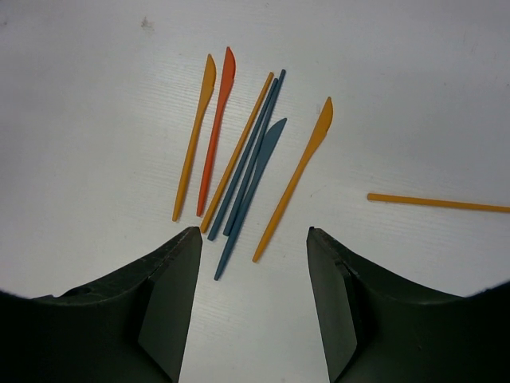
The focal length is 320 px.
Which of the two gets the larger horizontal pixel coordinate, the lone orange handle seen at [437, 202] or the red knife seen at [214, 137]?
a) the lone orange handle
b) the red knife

a

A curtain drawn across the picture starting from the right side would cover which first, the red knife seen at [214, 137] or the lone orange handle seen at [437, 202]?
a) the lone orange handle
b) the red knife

a

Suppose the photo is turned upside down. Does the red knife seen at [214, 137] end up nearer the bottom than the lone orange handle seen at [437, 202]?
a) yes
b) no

a

